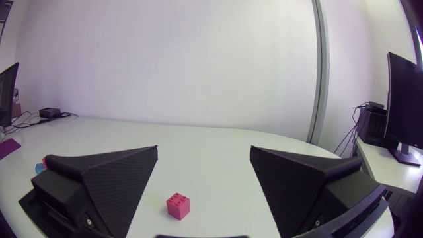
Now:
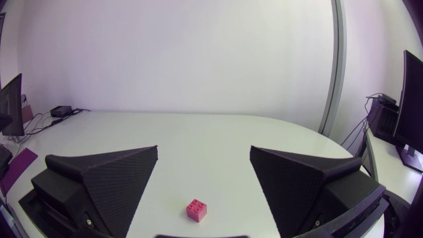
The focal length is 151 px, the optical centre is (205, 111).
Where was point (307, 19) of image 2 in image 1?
[292, 35]
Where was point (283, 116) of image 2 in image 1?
[269, 129]
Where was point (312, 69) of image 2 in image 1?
[297, 83]
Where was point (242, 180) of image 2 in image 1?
[229, 181]
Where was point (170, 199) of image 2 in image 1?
[151, 196]
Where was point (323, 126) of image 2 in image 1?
[310, 137]
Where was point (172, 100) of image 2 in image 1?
[159, 110]
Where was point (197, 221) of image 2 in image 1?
[178, 218]
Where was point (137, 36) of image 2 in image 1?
[132, 45]
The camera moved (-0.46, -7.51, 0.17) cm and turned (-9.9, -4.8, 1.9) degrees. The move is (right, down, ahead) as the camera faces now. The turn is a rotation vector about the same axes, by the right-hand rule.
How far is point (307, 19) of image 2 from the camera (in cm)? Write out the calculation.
Same point in image 1: (292, 35)
Lens distortion: too large to triangulate
Depth ≈ 56.4 cm
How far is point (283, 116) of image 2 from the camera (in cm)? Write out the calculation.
Same point in image 1: (269, 129)
Lens distortion: too large to triangulate
Depth ≈ 79.5 cm
